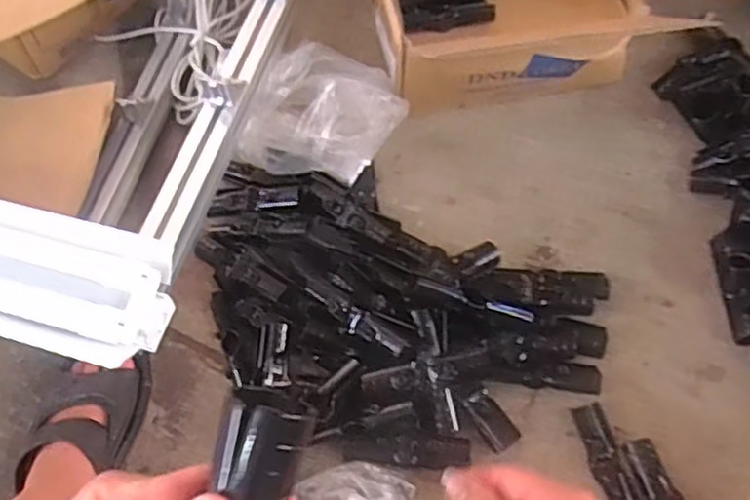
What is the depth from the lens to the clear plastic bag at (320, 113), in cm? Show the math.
Edge pixels: (255, 89), (382, 146)
Real span across the line of sight ≈ 17.2 cm
Span in the image = √((382 − 255)² + (146 − 89)²) = 139 px
Focal length ≈ 690 px
Distance = focal length × real span / span in the image = 690 × 17.2 / 139 = 85.4 cm
